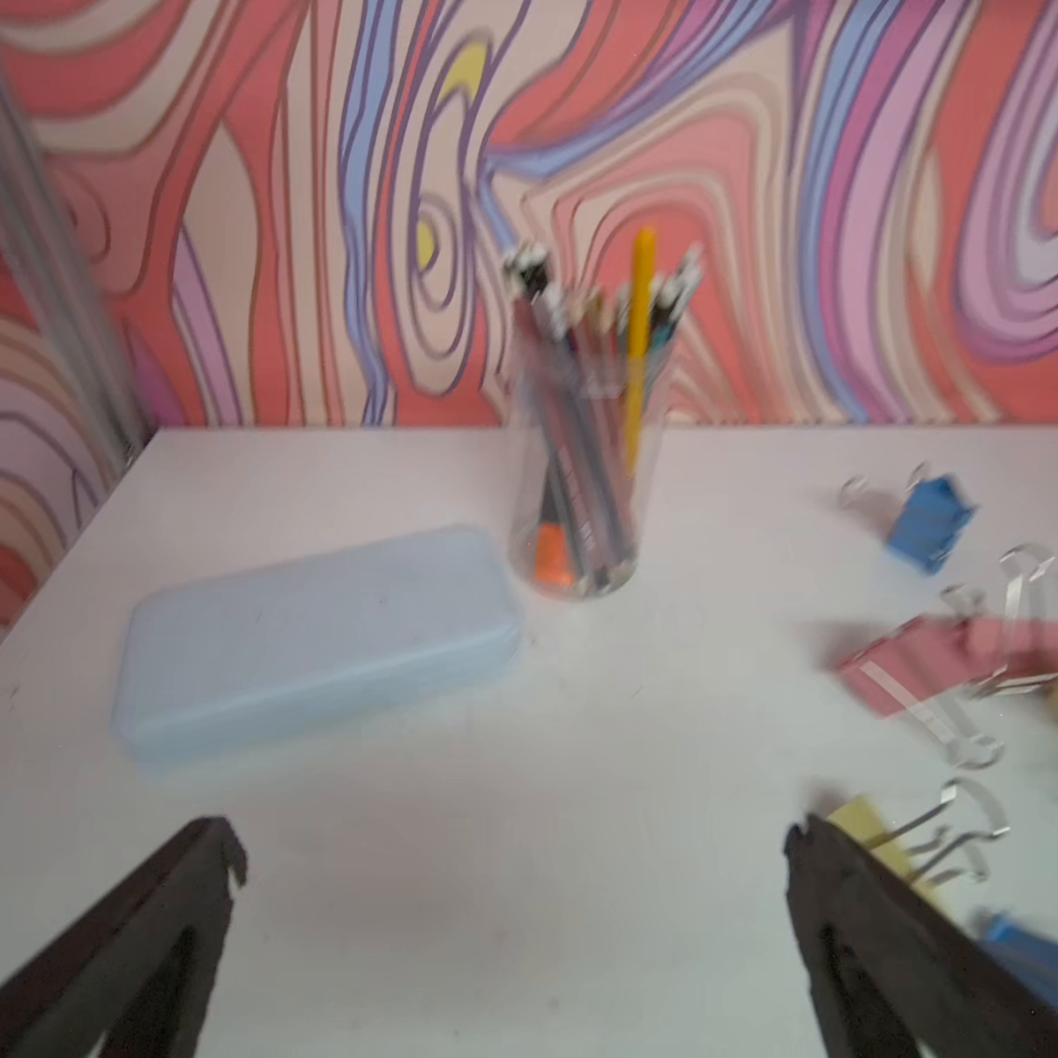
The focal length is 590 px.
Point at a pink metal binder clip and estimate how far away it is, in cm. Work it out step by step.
Pixel: (911, 674)
Edge pixels: (889, 635), (971, 768)
Size in pixels = √((971 − 889)² + (768 − 635)²) = 156 px
Physical size ≈ 7.3 cm
Depth = focal length × physical size ÷ size in pixels = 590 × 7.3 ÷ 156 = 27.6 cm
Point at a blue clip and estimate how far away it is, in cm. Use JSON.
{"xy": [935, 516], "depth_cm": 36.0}
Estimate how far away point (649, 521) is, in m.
0.416
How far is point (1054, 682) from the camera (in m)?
0.305
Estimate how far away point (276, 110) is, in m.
0.398
